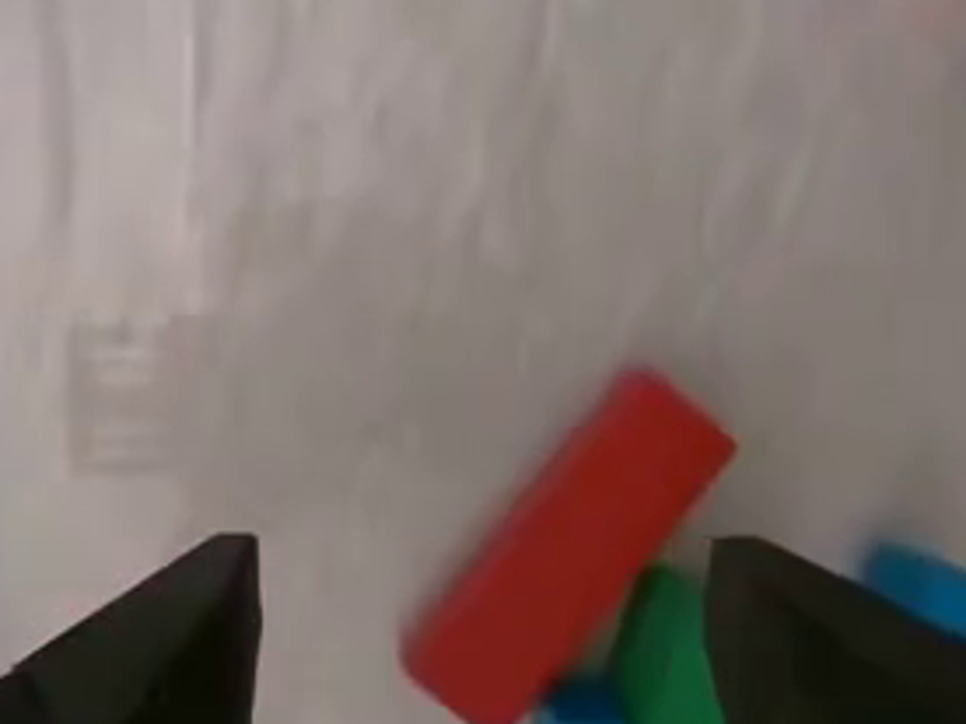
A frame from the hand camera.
What's the physical length of the red block at <502, 634>?
a) 14.4 centimeters
b) 7.3 centimeters
b) 7.3 centimeters
How far should the jaws open to grab the red block at <502, 634>?
a) 5.6 centimeters
b) 1.3 centimeters
c) 2.7 centimeters
d) 0.6 centimeters
c) 2.7 centimeters
Report the depth value at the red block at <502, 634>.
a) 34.8 centimeters
b) 21.4 centimeters
b) 21.4 centimeters
